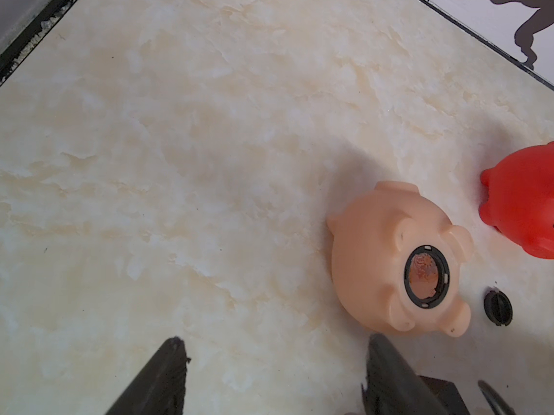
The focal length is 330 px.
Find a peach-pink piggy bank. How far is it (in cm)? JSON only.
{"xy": [400, 251], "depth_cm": 23.8}
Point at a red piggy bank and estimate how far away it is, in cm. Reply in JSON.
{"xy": [545, 206], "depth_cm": 33.3}
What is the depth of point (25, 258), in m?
0.25
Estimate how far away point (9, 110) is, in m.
0.28
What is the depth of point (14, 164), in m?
0.27
